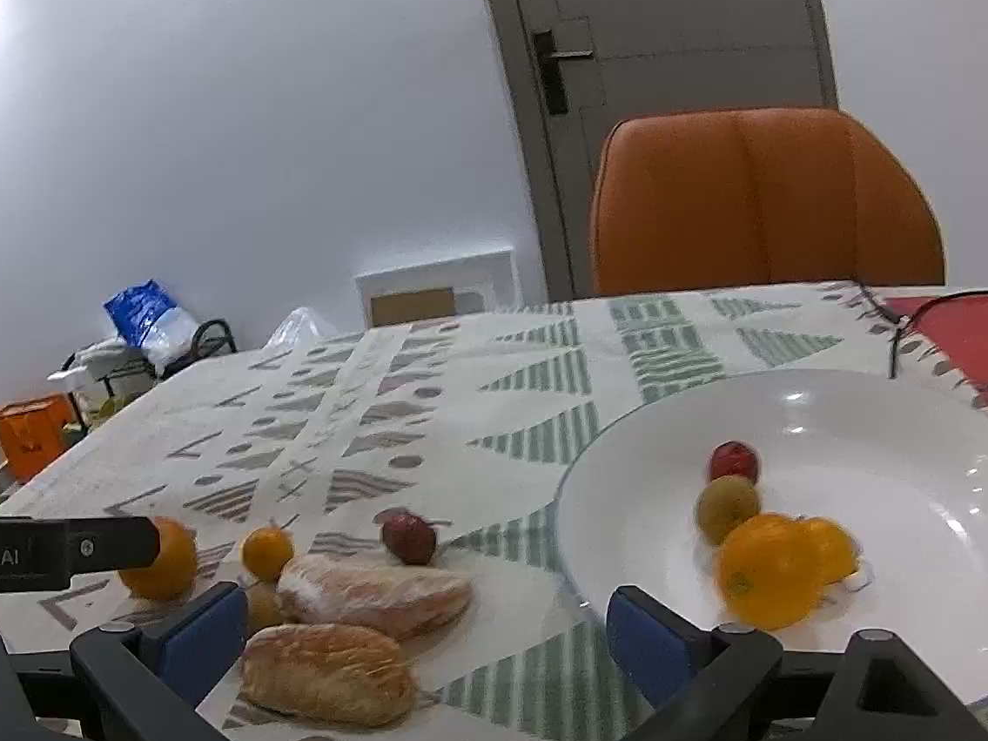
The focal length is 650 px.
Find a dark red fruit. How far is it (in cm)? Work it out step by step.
Position in the image: (407, 535)
Endpoints: (387, 518), (433, 557)
Size in the image = sqrt((433 - 387)^2 + (557 - 518)^2) = 60 px
Actual size: about 2.5 cm
Depth = focal length * actual size / size in the image = 650 * 2.5 / 60 = 27.1 cm
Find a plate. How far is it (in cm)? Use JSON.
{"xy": [964, 523], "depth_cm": 18.8}
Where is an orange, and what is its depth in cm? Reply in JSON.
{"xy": [765, 562], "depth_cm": 18.0}
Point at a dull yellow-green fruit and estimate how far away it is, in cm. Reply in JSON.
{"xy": [727, 504], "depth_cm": 22.6}
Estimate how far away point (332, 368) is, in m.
0.535
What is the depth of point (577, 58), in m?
1.413
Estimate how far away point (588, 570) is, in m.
0.202
